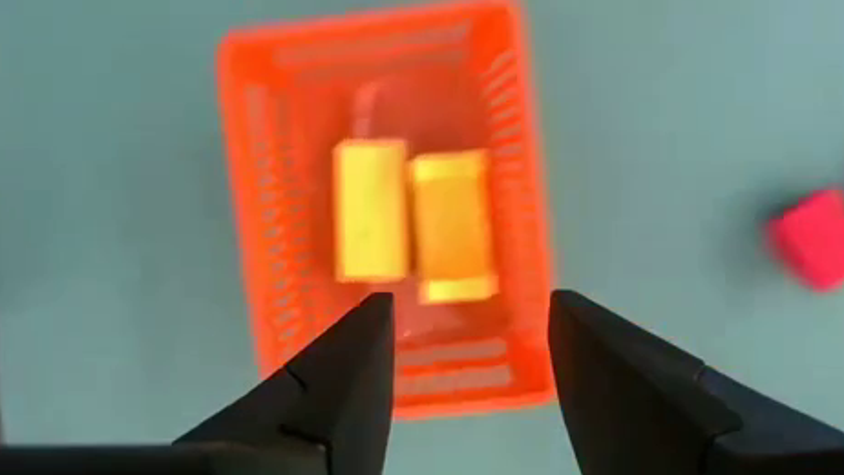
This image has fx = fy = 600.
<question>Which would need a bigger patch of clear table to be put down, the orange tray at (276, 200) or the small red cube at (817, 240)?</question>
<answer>The orange tray.</answer>
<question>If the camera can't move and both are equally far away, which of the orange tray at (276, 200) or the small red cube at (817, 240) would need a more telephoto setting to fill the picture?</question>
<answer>The small red cube.</answer>
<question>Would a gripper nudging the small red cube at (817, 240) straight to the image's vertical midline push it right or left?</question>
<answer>Left.</answer>
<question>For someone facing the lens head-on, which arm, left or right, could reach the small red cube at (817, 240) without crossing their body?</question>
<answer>Left.</answer>
